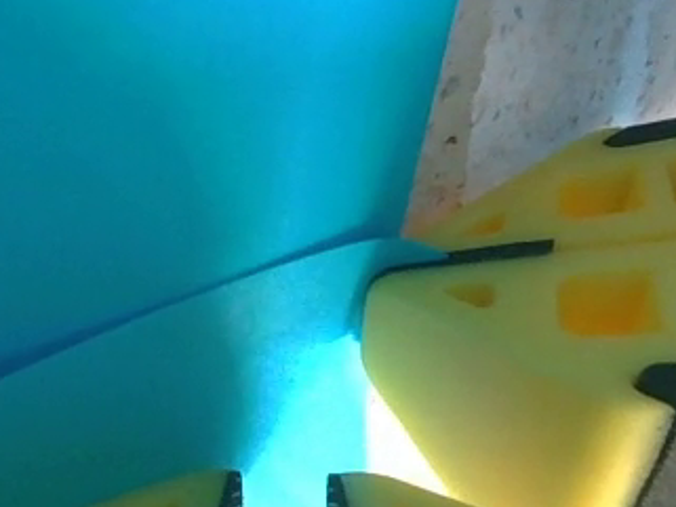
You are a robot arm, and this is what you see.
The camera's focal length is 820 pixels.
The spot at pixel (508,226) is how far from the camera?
10.3 cm
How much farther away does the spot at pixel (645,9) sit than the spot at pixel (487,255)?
3.4 cm
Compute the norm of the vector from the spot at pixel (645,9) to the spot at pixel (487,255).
6.0 cm
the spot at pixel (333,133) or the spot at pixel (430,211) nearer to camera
the spot at pixel (333,133)
